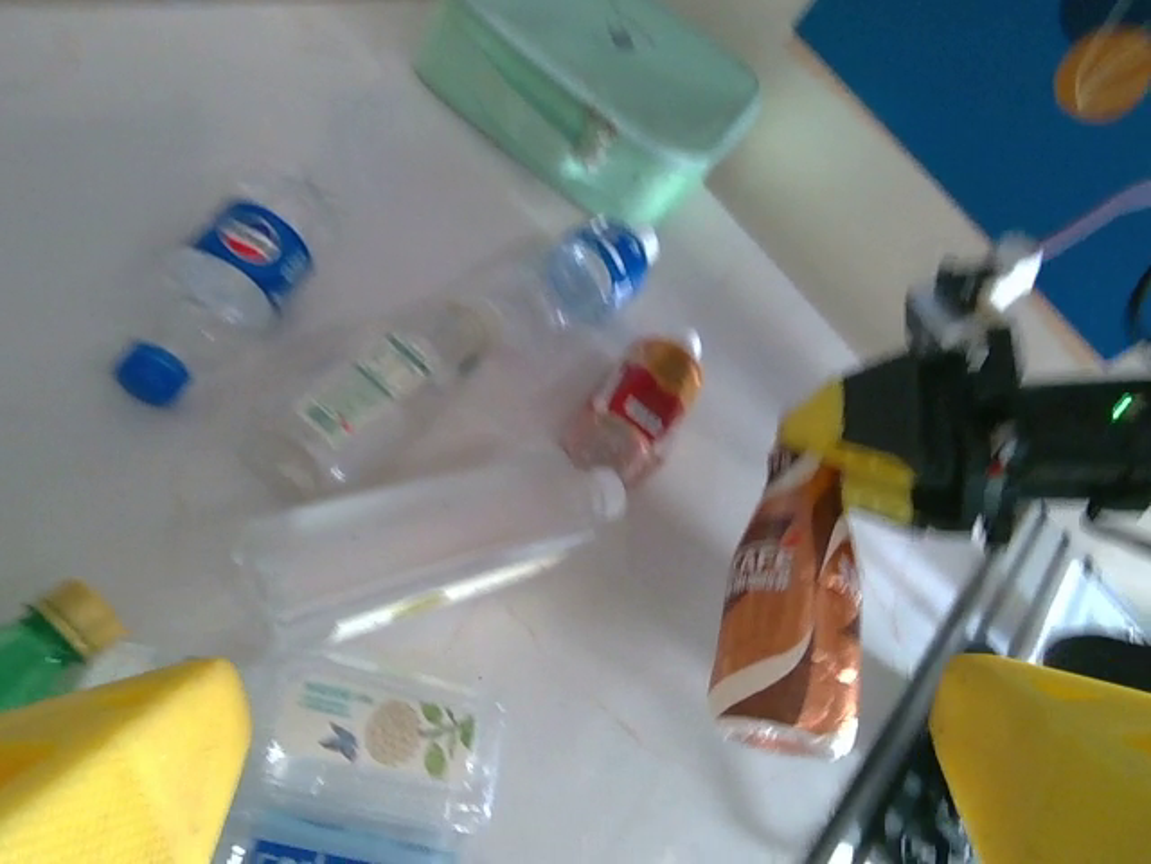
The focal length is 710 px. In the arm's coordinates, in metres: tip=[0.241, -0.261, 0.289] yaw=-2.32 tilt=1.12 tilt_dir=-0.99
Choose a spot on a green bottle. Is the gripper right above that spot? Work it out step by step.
Green bottle: pixel (40, 648)
Going straight down, the gripper lands at: (326, 842)
Error right in the picture ~ -0.113 m
Error up in the picture ~ 0.058 m
Picture right, in the arm's axes = (cos(yaw), sin(yaw)) = (cos(-2.32), sin(-2.32)) = (-0.681, -0.732)
Picture up, in the arm's axes = (-sin(yaw), cos(yaw)) = (0.732, -0.681)
Move = error right * picture right + error up * picture up = -0.113 * (-0.681, -0.732) + 0.058 * (0.732, -0.681) = (0.119, 0.043) m
Goal = tip + move = (0.241, -0.261) + (0.119, 0.043) = (0.360, -0.218) m
Distance to move = sqrt(0.119**2 + 0.043**2) = 0.127 m
Lined up (within 0.02 m)? 0.127 >= 0.02, so no
